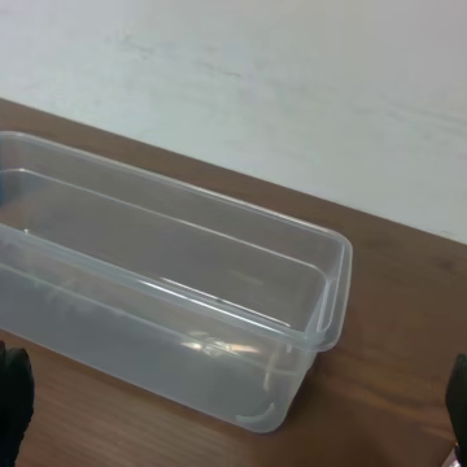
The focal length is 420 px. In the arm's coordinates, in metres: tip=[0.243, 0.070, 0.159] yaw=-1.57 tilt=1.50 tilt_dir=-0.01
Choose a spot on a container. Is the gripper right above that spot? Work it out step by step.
Container: at (56, 280)
Where the gripper would land: below the picture
Error right in the picture ≈ -0.102 m
Error up in the picture ≈ 0.147 m
Picture right, in the arm's axes = (cos(yaw), sin(yaw)) = (cos(-1.57), sin(-1.57)) = (0.001, -1.000)
Picture up, in the arm's axes = (-sin(yaw), cos(yaw)) = (1.000, 0.001)
Move = error right * picture right + error up * picture up = -0.102 * (0.001, -1.000) + 0.147 * (1.000, 0.001) = (0.147, 0.102) m
Target = tip + move = (0.243, 0.070) + (0.147, 0.102) = (0.390, 0.172) m
Distance to move = sqrt(0.147^2 + 0.102^2) = 0.179 m
Lined up (within 0.02 m)? 0.179 >= 0.02, so no
